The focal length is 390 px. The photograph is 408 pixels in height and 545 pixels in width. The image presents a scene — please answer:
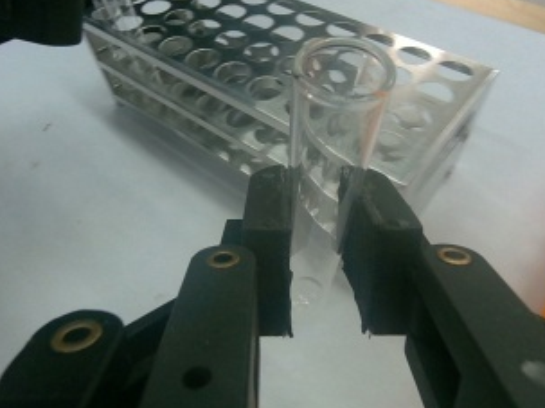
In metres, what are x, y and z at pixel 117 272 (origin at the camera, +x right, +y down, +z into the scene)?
(-0.087, 0.038, 0.223)

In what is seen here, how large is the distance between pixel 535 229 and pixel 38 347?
25.0 centimetres

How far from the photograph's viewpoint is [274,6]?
25.1 centimetres

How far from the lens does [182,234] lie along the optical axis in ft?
0.775

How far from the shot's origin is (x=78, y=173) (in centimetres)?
27.3

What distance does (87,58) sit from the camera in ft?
1.188

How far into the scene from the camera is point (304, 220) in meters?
0.090

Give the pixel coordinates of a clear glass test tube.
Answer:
[340,96]

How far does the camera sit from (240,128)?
224 millimetres

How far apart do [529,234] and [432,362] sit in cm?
19.5

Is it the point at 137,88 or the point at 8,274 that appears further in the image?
the point at 137,88

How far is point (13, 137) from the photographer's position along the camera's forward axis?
301 mm

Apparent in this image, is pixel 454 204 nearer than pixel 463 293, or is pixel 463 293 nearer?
pixel 463 293

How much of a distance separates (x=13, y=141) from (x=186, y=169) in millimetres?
140

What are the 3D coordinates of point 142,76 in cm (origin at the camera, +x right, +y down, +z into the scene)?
(-8.6, -8.5, 26.2)

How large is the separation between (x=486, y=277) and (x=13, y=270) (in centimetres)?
24.8

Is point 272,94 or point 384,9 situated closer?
point 272,94

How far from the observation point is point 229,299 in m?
0.062
